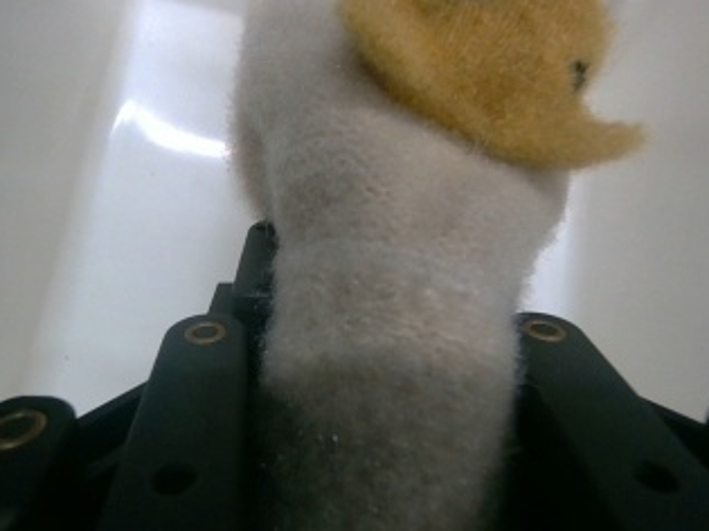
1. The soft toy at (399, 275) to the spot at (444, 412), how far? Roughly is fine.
About 2 centimeters apart.
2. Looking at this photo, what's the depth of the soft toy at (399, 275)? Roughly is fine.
About 7 centimeters from the camera.
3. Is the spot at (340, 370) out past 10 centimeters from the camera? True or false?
False
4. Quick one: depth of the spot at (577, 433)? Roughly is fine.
It's about 6 centimeters away.
